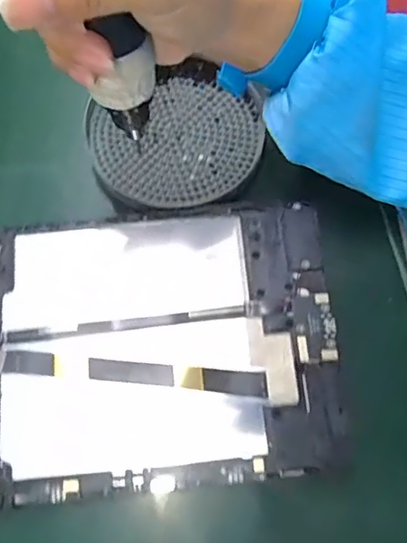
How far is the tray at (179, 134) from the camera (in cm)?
33.8
